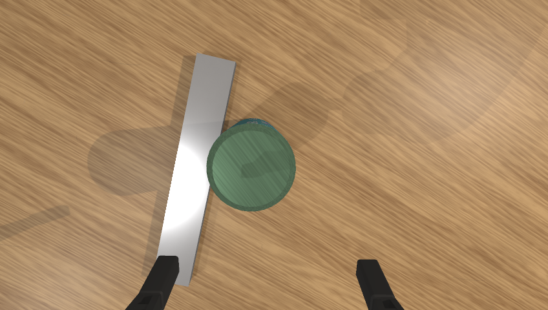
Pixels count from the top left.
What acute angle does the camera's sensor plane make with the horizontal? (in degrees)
8
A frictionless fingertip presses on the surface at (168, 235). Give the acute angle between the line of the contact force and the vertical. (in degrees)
0
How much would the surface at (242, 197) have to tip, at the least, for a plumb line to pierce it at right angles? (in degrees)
0
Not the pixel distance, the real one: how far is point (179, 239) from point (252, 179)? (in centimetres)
15.8
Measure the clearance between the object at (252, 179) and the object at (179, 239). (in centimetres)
0.4
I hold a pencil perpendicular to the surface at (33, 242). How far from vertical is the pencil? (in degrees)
0
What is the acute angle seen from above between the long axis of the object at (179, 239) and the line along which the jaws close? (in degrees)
78
